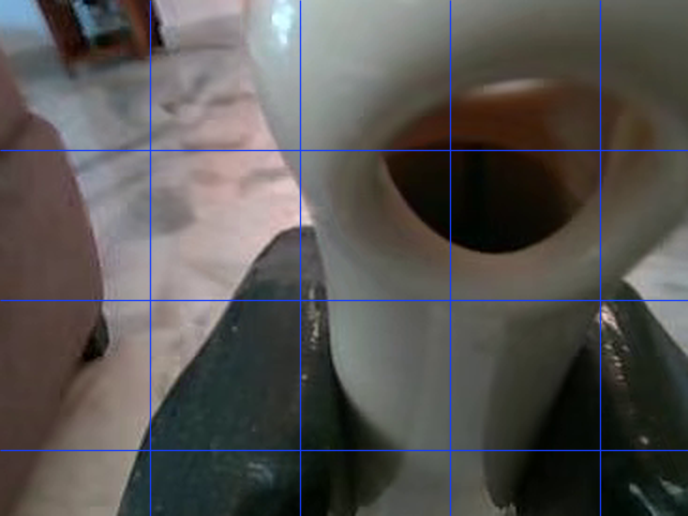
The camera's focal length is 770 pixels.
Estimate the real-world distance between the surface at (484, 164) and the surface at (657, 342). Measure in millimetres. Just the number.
22

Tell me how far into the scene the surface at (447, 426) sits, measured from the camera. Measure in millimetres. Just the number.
65

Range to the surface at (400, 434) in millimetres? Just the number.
67

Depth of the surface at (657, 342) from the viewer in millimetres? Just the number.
67

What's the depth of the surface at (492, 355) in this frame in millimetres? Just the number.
59

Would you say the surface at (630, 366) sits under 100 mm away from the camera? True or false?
true

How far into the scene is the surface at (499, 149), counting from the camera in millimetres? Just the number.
64

